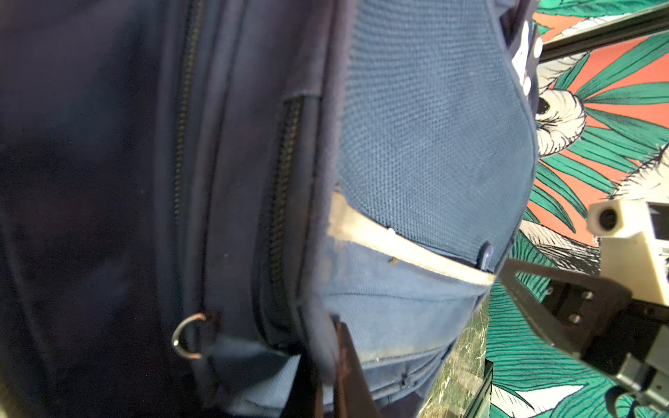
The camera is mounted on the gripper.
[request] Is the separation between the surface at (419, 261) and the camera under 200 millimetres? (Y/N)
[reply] Y.
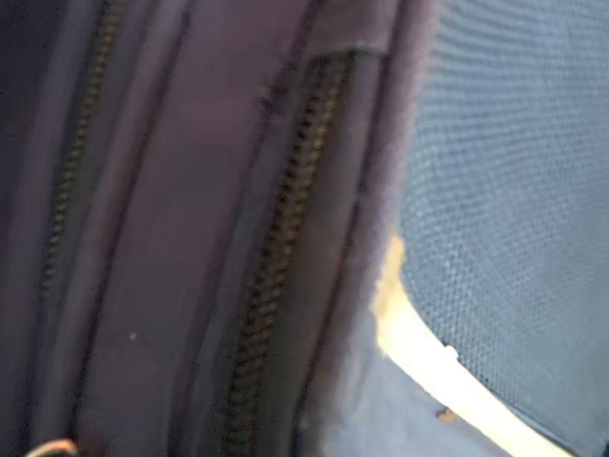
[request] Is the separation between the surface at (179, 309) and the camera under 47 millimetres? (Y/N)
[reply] N.
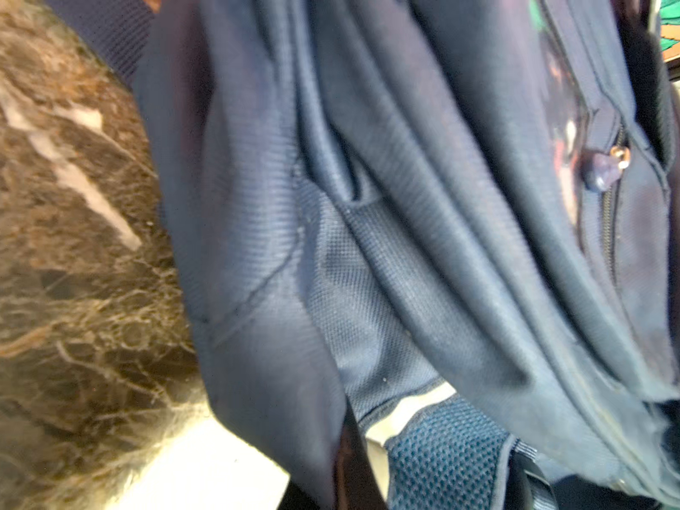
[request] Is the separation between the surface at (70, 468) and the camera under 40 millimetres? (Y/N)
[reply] N.
